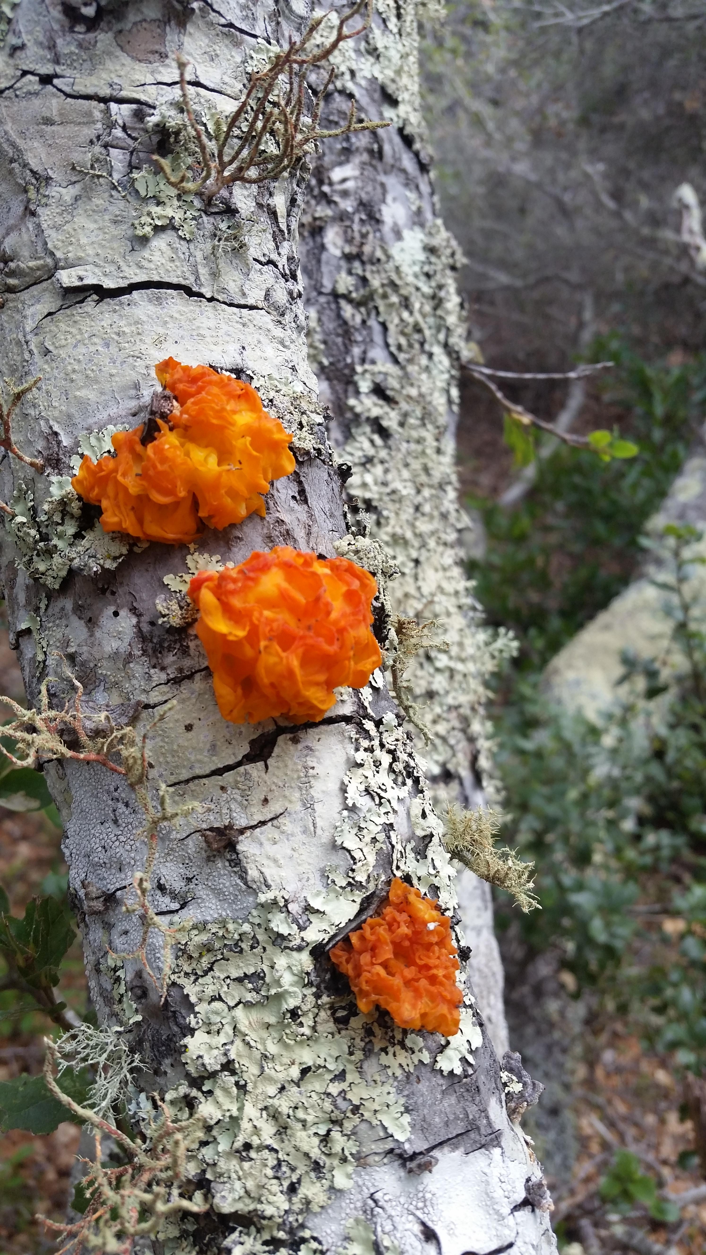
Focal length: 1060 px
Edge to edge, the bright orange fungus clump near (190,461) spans 0.050 metres.
